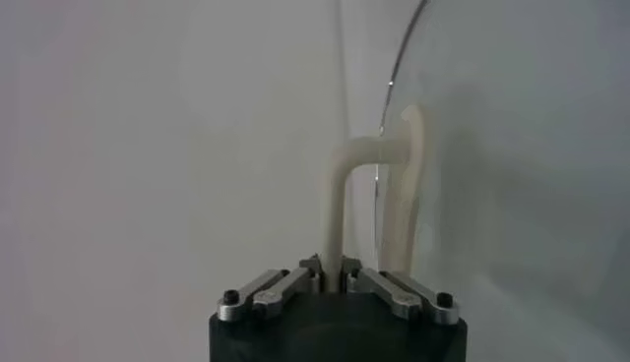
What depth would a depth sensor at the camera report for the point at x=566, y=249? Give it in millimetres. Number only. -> 147
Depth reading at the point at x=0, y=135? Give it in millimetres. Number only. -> 482
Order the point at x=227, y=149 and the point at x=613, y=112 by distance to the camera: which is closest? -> point at x=613, y=112
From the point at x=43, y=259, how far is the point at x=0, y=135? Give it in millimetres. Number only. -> 213
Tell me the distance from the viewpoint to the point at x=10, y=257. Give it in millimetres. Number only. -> 547
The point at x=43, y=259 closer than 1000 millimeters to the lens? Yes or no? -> Yes
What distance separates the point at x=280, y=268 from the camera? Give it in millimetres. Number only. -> 574
